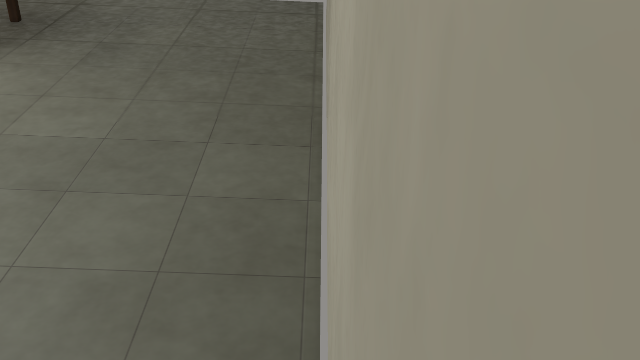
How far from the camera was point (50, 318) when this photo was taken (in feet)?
5.457

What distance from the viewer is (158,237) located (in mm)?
2013

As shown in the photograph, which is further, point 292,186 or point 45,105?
point 45,105

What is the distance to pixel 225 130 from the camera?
9.033 feet

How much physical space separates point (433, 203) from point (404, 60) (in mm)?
148

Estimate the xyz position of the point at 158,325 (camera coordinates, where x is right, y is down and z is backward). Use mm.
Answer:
(-444, 400, -1657)

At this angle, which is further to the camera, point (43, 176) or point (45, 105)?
point (45, 105)

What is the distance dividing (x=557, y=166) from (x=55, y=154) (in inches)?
102.74

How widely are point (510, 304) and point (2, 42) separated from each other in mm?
4166

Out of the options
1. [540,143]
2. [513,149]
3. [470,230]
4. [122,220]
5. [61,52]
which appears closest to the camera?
[540,143]

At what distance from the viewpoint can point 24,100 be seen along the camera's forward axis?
295.6 cm

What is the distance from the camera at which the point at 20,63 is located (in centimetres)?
340.6

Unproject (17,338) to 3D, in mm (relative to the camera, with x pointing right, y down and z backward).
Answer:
(-800, 419, -1594)

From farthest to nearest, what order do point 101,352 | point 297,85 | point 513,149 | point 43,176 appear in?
point 297,85
point 43,176
point 101,352
point 513,149

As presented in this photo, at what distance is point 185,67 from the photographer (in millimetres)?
3460

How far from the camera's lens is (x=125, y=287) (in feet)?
5.865

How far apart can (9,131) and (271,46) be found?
173.2cm

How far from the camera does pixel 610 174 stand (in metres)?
0.121

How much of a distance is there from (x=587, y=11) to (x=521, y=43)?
4.3 cm

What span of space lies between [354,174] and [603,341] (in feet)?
2.382

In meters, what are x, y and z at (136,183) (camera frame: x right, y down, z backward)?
(-0.704, 0.013, -2.312)

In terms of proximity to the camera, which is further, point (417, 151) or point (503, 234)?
point (417, 151)

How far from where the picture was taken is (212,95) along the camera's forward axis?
10.206 feet
